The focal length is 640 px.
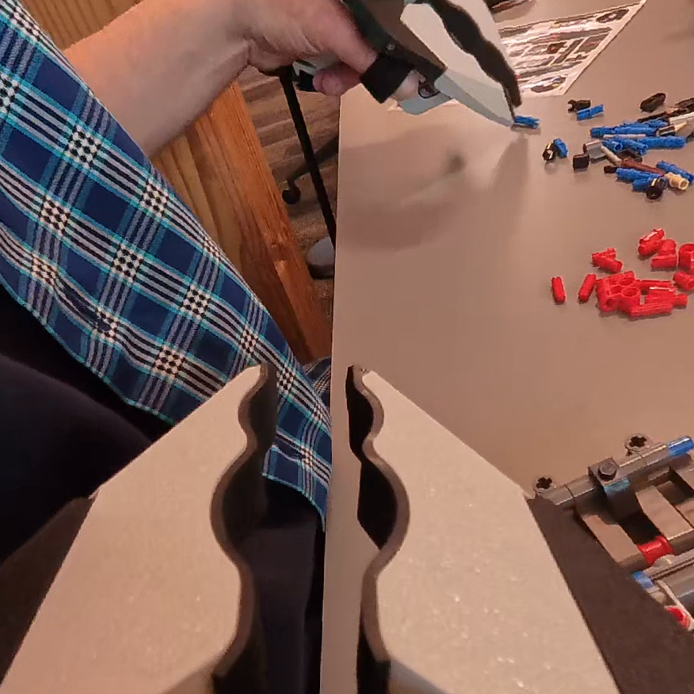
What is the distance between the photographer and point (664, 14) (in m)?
0.547

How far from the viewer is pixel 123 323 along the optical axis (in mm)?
230

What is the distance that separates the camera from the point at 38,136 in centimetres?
22.8

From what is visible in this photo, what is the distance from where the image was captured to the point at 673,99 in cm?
42.5

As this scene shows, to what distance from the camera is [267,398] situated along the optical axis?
122mm

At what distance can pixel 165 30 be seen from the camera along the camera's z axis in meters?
0.429

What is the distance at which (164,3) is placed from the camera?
43.1cm

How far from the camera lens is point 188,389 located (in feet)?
0.785
